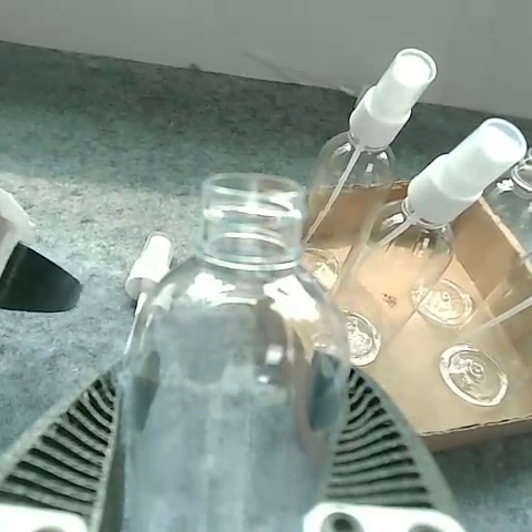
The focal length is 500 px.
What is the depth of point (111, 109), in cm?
40.0
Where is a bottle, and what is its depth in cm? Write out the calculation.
Position in the image: (399, 257)
Edges: (380, 208), (451, 256)
Size in pixels = √((451 - 380)² + (256 - 208)²) = 86 px
Real size ≈ 3.7 cm
Distance = focal length · real size / size in pixels = 500 · 3.7 / 86 = 21.5 cm
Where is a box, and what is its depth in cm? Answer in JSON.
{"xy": [421, 349], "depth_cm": 28.7}
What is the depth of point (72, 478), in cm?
8.6
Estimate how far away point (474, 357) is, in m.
0.287
